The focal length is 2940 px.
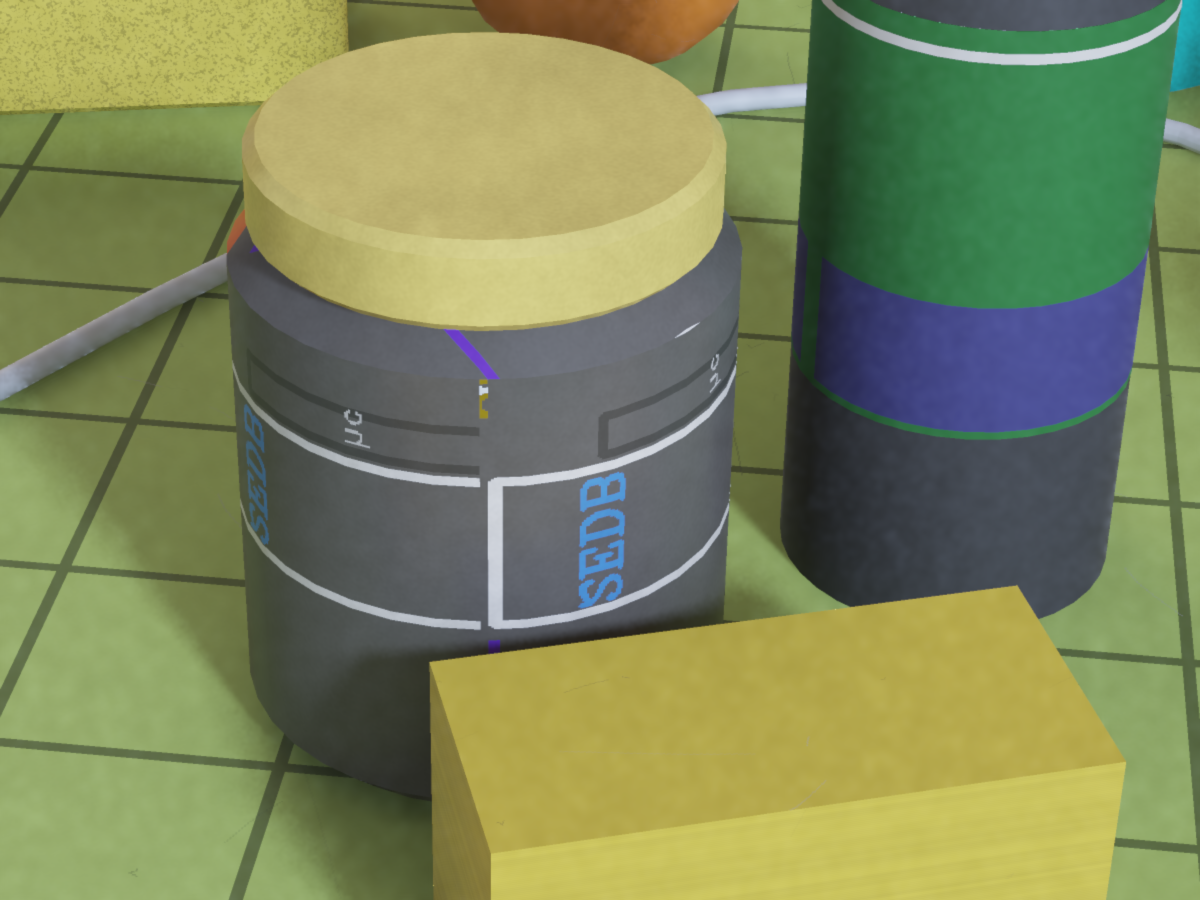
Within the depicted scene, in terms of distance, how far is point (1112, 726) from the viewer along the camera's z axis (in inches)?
19.51

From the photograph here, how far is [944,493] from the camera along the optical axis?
50.2 cm

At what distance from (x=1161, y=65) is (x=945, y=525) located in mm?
87

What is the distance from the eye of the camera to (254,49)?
0.677m

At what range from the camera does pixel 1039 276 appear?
0.480 meters

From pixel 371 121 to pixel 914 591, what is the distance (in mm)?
134

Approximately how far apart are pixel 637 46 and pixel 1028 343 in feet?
0.713

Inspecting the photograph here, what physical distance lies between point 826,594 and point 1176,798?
7.7 centimetres

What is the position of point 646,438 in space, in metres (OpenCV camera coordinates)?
(0.007, -0.002, 0.440)

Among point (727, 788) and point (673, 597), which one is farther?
point (673, 597)

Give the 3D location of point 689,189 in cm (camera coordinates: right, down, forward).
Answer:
(1.3, -3.8, 43.3)

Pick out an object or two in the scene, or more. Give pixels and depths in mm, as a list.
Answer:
- jar (474, 374): 424 mm

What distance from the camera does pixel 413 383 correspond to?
1.397 ft

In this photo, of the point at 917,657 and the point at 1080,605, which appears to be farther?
the point at 1080,605

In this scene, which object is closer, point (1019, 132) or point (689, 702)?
point (689, 702)

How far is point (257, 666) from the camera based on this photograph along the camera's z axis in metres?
0.484

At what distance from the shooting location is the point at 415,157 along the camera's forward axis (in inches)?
17.27

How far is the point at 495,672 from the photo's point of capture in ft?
1.408
